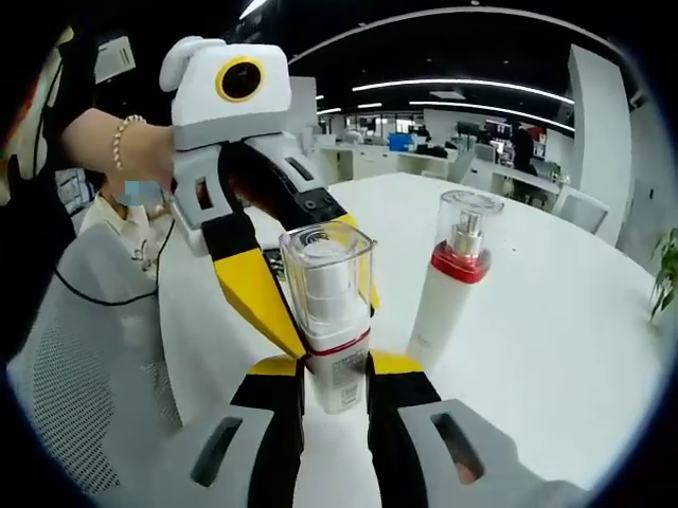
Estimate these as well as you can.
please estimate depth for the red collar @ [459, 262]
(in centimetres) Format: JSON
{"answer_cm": 12.3}
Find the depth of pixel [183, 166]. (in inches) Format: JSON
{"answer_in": 3.9}
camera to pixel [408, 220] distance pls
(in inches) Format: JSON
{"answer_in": 20.9}
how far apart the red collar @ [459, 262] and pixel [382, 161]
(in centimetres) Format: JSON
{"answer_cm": 284.2}
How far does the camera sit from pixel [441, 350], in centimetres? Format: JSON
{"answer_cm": 15.4}
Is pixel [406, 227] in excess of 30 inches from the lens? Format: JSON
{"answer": false}
